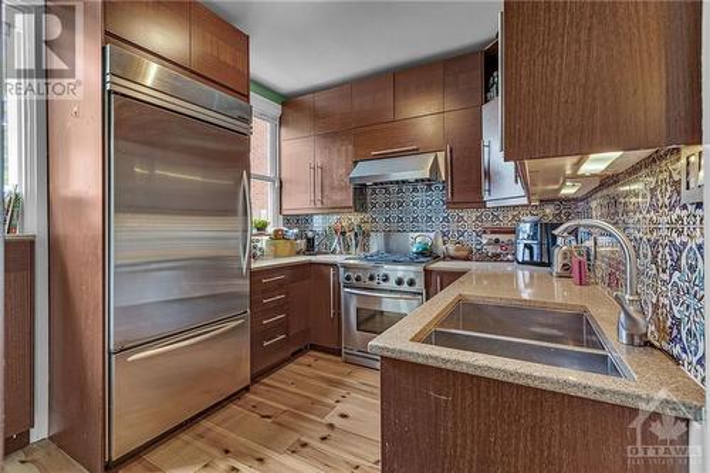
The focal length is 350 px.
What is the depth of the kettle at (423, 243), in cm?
308.2
